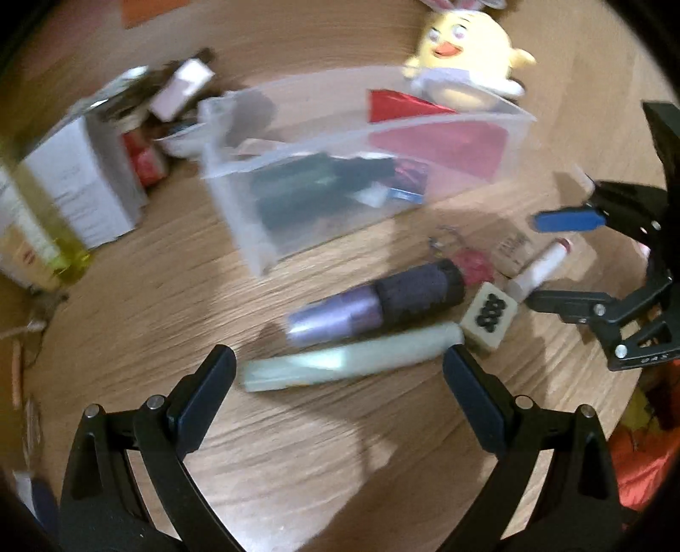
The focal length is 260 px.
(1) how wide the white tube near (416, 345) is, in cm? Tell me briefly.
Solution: The span of the white tube near (416, 345) from edge to edge is 1.6 cm.
